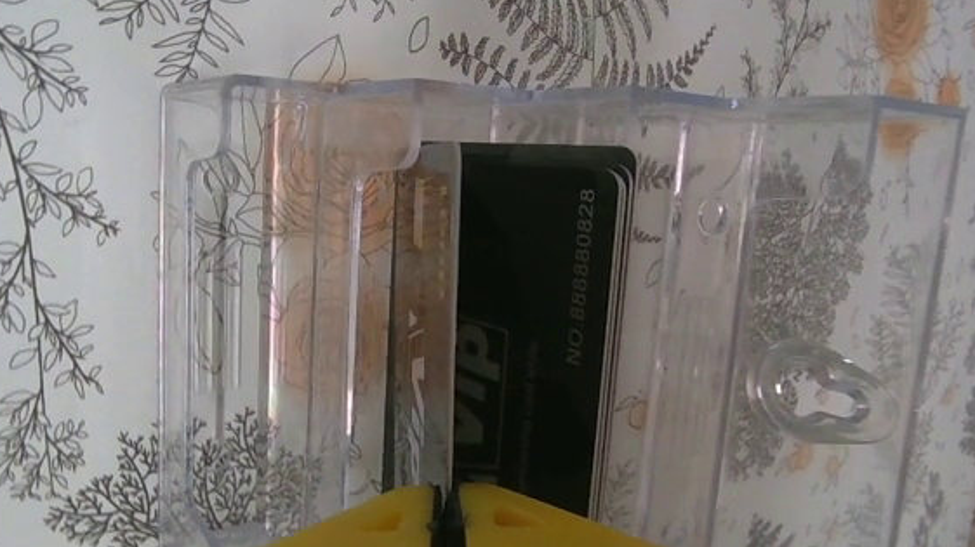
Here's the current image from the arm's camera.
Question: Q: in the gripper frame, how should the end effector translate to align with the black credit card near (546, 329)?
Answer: right 0.016 m, then up 0.016 m

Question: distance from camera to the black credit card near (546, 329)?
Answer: 0.108 m

